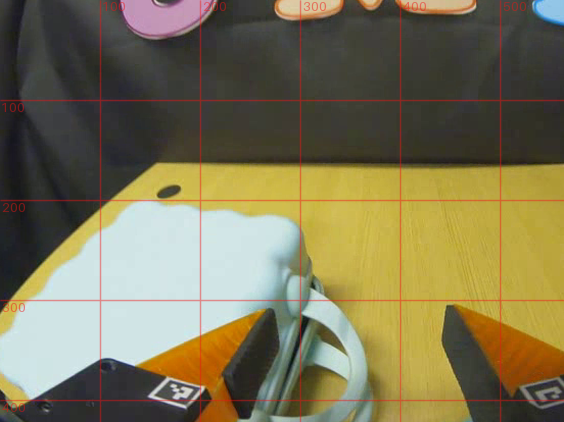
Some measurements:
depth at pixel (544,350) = 8.0 cm
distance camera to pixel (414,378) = 27.5 cm
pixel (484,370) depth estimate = 8.5 cm
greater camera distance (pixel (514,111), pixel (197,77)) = pixel (197,77)
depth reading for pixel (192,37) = 53.3 cm
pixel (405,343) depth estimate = 31.3 cm
